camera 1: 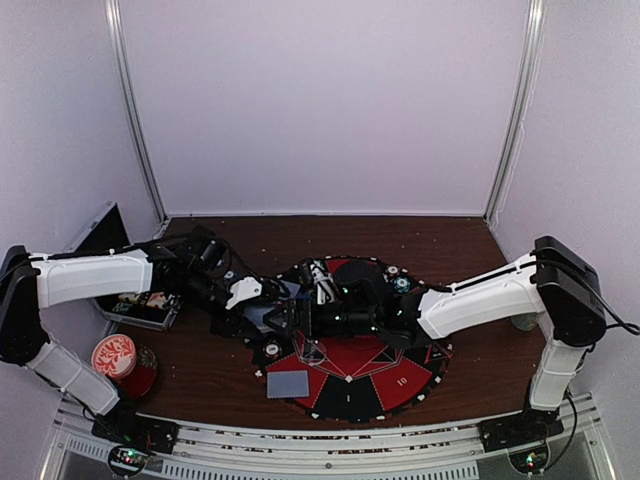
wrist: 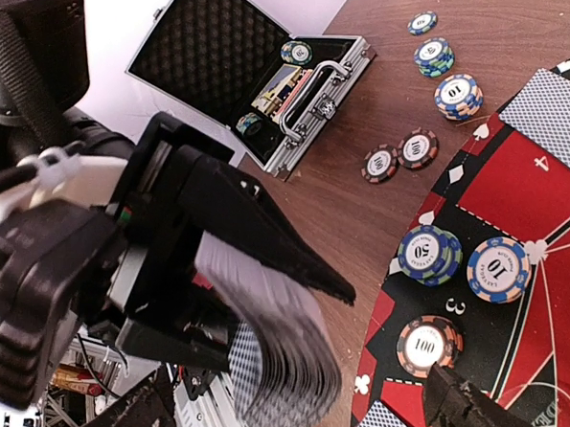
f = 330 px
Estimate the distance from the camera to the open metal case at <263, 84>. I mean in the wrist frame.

51.4 cm

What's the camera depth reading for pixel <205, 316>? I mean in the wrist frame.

15.5 cm

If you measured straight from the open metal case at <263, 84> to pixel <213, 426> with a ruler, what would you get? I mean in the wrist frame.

50.3 cm

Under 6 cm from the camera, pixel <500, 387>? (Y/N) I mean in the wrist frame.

N

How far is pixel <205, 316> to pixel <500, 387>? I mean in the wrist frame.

17.2 cm

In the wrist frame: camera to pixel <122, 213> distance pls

11.4 cm

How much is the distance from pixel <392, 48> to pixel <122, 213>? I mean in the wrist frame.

36.1 cm

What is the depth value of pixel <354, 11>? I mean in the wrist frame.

45.6 cm

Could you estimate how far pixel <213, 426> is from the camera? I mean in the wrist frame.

31.3 cm

